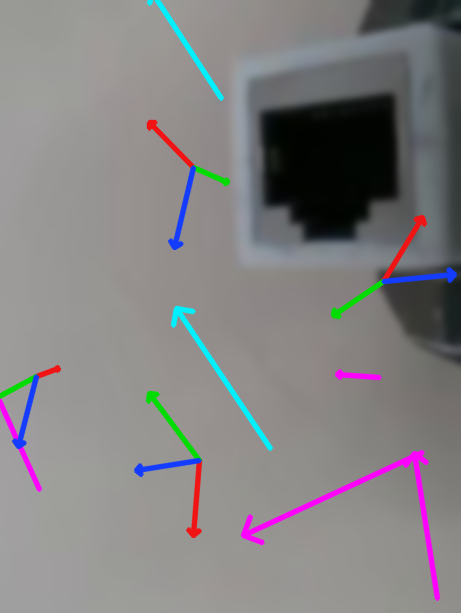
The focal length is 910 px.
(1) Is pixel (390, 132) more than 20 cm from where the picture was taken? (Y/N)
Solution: N
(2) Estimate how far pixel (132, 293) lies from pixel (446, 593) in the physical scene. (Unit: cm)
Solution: 6.4 cm
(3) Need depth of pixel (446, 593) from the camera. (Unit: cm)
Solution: 10.5 cm
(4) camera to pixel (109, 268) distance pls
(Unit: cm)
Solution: 14.5 cm
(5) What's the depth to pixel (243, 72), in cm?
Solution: 7.9 cm
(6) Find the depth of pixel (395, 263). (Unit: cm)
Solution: 6.8 cm
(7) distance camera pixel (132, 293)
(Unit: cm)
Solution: 14.1 cm
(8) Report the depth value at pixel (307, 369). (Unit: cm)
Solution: 11.7 cm
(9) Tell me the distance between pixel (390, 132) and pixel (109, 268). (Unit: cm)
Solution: 7.6 cm
